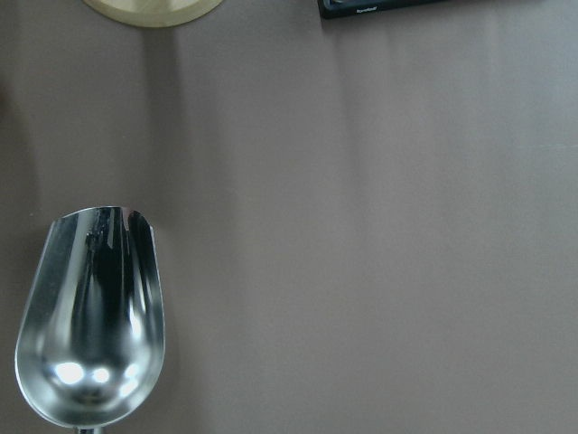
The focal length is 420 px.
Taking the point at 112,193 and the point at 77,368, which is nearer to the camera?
the point at 77,368

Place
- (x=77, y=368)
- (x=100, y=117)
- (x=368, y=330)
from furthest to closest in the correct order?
(x=368, y=330) → (x=100, y=117) → (x=77, y=368)

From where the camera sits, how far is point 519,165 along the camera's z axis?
33.4 centimetres

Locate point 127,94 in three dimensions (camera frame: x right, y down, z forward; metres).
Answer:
(-0.120, -0.089, 0.308)

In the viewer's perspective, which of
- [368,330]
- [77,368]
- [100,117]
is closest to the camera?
[77,368]

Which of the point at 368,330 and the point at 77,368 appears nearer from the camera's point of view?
the point at 77,368

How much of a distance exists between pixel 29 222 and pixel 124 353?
0.400 feet

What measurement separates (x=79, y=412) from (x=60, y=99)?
216 millimetres

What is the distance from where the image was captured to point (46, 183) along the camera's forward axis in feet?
1.00

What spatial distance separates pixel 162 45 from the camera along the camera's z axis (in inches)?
12.14

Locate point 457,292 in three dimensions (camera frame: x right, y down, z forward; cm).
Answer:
(13.4, 6.1, 33.4)

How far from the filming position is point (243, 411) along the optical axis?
1.060 feet

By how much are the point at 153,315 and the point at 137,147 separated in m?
0.12

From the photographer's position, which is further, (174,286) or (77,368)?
(174,286)

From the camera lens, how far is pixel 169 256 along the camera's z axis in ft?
1.03

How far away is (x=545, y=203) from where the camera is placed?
33.7cm

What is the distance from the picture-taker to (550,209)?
337 millimetres

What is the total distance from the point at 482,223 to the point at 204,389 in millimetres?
253

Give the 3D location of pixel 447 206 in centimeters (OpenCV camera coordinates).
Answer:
(12.4, -0.7, 33.0)

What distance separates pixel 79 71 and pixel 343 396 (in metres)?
0.32

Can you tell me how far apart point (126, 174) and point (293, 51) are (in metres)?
0.15

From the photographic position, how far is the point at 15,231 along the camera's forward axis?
0.30m

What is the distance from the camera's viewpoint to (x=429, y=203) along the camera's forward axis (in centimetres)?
32.9
